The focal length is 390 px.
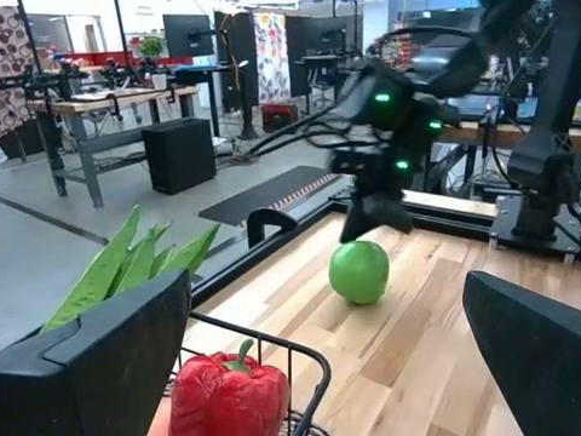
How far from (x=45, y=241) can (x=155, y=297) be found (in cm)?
320.0

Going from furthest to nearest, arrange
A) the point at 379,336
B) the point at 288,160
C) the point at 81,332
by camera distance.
1. the point at 288,160
2. the point at 379,336
3. the point at 81,332

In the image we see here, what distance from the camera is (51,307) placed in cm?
204.2

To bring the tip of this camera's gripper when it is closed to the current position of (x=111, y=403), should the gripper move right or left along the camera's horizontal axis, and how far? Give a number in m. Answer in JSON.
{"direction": "left", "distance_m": 0.044}

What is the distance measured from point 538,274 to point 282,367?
402 mm

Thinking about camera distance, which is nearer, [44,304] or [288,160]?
[44,304]

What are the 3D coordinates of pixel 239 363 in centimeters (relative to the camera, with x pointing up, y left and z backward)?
(-8.3, 2.9, -22.2)

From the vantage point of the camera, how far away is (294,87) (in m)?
5.614

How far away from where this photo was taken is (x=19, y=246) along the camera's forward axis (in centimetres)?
273.2

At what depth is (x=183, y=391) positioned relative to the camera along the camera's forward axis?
20.6 centimetres

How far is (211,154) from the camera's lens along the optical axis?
3.666 m

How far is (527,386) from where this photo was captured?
0.264ft

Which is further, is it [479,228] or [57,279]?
[57,279]

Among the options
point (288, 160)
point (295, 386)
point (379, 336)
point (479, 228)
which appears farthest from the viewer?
point (288, 160)

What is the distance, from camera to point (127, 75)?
362.3cm

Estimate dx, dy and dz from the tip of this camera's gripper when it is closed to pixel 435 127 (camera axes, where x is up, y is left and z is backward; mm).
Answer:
(120, -147, -320)

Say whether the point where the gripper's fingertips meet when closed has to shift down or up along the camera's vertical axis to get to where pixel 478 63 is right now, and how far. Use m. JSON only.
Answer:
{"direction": "up", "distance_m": 0.188}

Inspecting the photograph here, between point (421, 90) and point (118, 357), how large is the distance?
426 mm

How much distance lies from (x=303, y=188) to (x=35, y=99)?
2468 mm

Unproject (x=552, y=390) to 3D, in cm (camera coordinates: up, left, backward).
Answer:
(-3.3, -5.1, -7.3)

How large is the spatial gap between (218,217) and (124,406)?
9.336 feet

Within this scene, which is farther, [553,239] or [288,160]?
[288,160]

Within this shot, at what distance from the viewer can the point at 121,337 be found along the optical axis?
7.1 centimetres

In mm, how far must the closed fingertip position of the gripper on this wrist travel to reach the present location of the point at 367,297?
415

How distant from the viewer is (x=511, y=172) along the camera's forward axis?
1.902 ft

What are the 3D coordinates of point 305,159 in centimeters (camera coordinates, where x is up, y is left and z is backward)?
(60.9, -15.9, -408.4)

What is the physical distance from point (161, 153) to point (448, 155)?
228.3 centimetres
